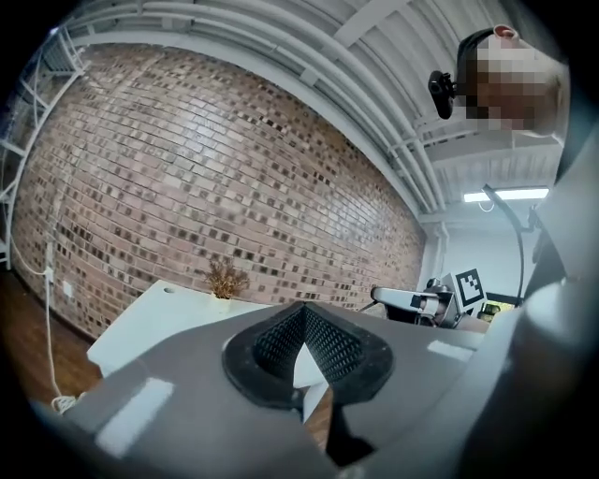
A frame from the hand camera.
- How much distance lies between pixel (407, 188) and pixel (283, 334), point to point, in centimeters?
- 268.1 cm.
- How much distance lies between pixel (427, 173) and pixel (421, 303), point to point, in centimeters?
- 210.5 cm.
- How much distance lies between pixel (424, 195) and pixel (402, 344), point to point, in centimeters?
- 262.1 cm.
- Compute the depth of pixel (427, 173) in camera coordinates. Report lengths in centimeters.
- 137.7 cm.
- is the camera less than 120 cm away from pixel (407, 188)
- No.
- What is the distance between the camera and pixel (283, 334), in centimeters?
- 7.5 cm.
